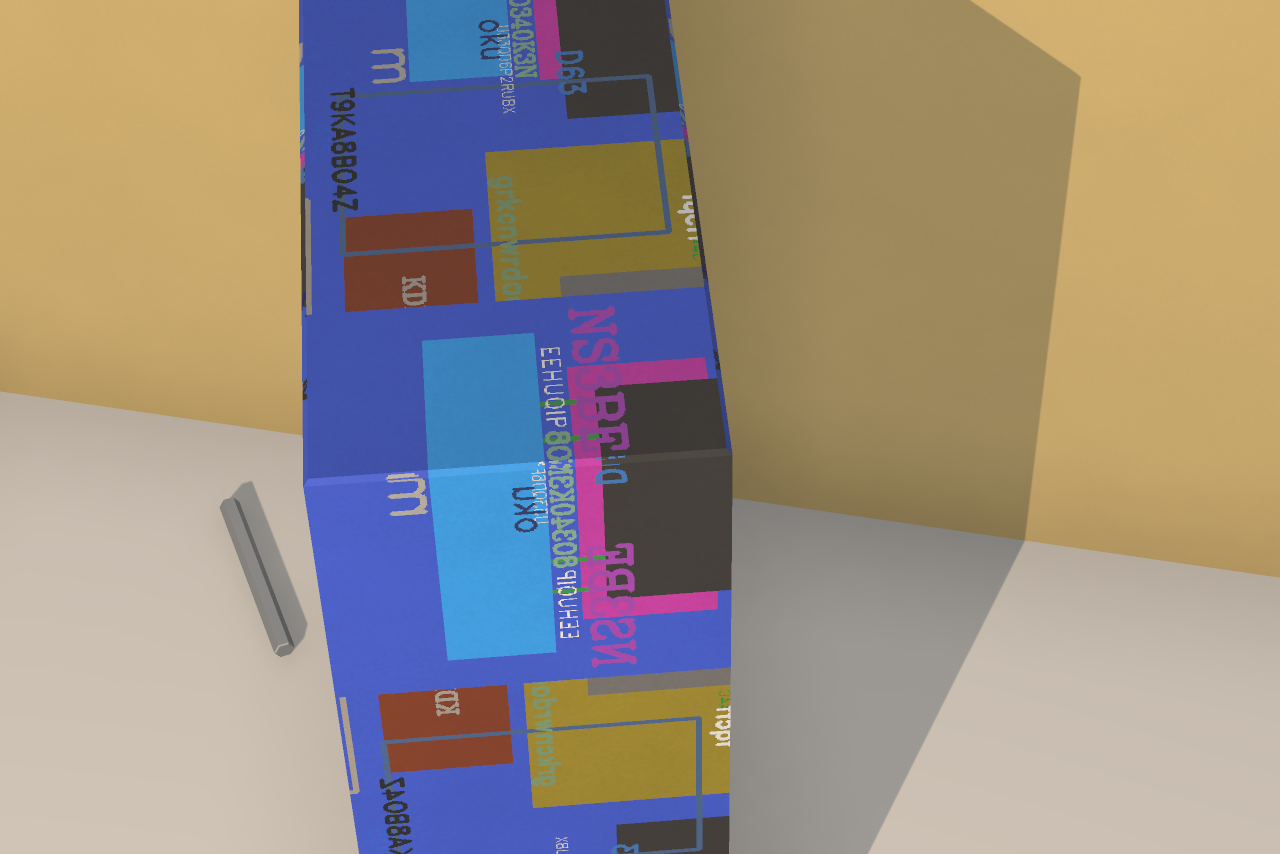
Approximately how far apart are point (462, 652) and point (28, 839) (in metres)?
0.206

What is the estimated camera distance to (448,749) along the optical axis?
485mm

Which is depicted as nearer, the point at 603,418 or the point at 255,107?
the point at 603,418

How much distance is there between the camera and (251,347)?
69.5 cm

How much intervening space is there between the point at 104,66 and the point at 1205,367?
244 millimetres

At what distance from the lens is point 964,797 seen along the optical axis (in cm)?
64.0

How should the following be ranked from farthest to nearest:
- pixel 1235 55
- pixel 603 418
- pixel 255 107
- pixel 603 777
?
pixel 255 107 → pixel 1235 55 → pixel 603 777 → pixel 603 418

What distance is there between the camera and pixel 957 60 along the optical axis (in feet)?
1.929

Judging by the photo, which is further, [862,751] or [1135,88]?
[862,751]

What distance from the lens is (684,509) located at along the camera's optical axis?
0.446 meters

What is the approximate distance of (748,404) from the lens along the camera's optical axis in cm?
67.4

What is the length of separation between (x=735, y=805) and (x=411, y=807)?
6.14 inches

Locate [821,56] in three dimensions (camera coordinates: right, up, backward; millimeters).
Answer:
(36, 74, -594)

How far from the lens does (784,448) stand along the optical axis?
26.86 inches

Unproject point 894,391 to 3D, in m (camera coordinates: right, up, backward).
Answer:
(0.057, 0.008, -0.661)

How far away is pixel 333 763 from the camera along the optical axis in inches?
25.55

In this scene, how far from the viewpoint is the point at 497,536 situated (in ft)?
1.466

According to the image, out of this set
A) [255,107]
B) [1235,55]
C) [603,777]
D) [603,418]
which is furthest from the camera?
[255,107]

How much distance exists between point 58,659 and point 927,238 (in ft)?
0.712

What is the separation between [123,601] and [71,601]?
12 millimetres

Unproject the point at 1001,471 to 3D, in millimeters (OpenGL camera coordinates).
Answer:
(82, -10, -673)

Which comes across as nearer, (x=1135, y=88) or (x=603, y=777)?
(x=603, y=777)

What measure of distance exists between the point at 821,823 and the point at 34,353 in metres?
0.224
